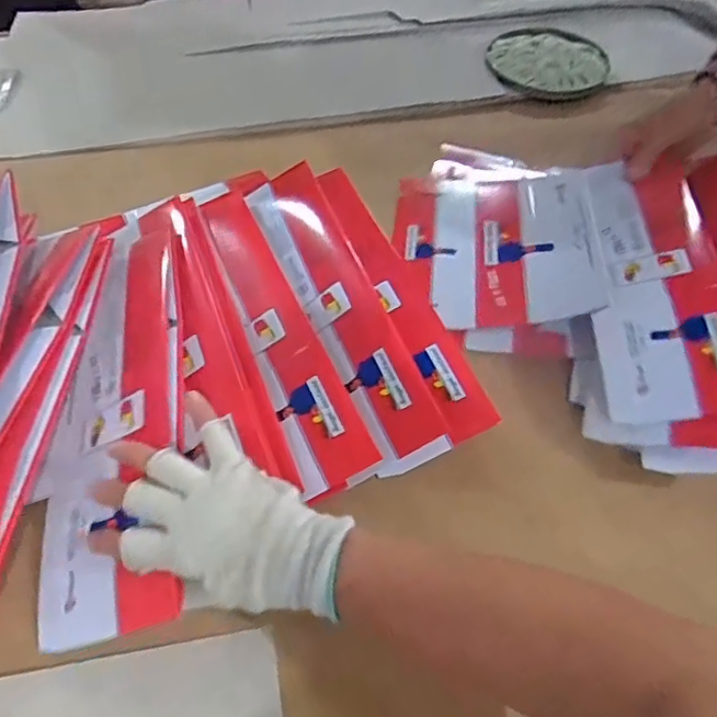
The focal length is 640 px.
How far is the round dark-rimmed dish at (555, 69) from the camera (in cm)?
91.9
